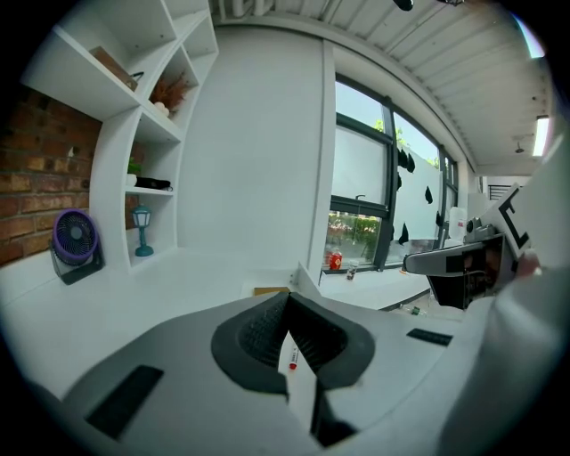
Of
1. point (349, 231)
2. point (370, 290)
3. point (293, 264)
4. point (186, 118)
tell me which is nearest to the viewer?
point (186, 118)

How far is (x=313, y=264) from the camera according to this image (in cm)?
84.6

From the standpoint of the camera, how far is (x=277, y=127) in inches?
26.09

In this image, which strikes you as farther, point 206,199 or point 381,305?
point 381,305

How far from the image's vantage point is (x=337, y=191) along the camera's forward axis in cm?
109.6

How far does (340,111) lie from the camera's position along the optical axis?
1.02 meters

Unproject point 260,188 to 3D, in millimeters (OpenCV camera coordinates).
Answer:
(-140, -201, 691)

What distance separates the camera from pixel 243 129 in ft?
2.01

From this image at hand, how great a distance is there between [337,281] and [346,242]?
0.40 meters

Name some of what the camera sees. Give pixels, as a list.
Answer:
- brown block (267, 290)
- marker (293, 359)

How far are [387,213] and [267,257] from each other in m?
1.35

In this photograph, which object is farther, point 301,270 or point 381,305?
point 381,305

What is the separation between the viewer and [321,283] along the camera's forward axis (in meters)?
1.04

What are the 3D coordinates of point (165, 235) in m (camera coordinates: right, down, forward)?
(-0.552, 0.043, 0.487)

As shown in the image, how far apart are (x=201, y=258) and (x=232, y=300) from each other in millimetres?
290

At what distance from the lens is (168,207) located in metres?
0.48

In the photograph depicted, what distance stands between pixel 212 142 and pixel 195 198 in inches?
11.85

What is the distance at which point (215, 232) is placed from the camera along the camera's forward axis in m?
0.65
